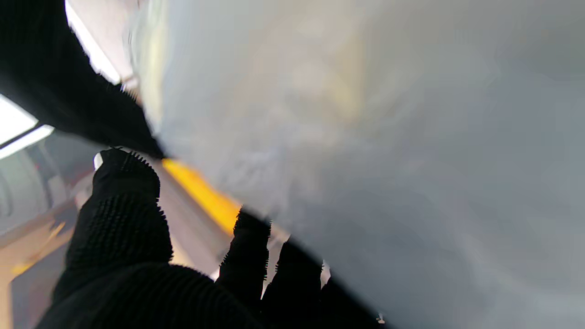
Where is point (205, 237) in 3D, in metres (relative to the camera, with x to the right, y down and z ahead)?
(-0.162, 0.130, 0.500)

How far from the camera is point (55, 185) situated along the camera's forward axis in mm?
683

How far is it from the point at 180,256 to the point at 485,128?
50.5cm

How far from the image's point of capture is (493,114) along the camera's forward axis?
2.71 inches

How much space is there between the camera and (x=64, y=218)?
587 millimetres

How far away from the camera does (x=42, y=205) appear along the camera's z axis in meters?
0.630

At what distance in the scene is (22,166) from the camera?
0.774m

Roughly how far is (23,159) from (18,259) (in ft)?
1.546

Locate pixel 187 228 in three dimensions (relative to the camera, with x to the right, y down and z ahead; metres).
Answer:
(-0.206, 0.116, 0.520)

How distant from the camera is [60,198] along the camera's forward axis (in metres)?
0.641

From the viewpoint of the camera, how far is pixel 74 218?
586 mm

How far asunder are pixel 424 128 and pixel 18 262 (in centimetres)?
76.8

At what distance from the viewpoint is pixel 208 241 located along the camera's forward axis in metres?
0.492

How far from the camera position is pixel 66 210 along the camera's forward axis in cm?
60.7

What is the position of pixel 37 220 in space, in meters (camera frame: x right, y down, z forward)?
(-0.602, 0.114, 0.595)
